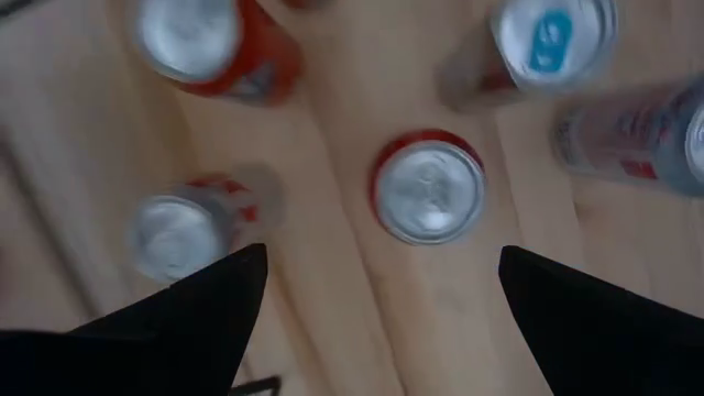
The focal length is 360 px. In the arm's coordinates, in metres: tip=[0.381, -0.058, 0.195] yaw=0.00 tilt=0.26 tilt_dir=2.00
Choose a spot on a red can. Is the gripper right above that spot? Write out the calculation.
Red can: at (427, 189)
Where the gripper would land: (391, 222)
Offset right in the picture ≈ 0.018 m
Offset up in the picture ≈ 0.017 m
Picture right, in the arm's axes = (cos(yaw), sin(yaw)) = (cos(0.00), sin(0.00)) = (1.000, 0.000)
Picture up, in the arm's axes = (-sin(yaw), cos(yaw)) = (0.000, 1.000)
Move = offset right · picture right + offset up · picture up = 0.018 · (1.000, 0.000) + 0.017 · (0.000, 1.000) = (0.018, 0.017) m
Target = tip + move = (0.381, -0.058) + (0.018, 0.017) = (0.399, -0.041) m
Length of the move = √(0.018² + 0.017²) = 0.025 m
Lined up (within 0.02 m)? 0.025 ≥ 0.02, so no
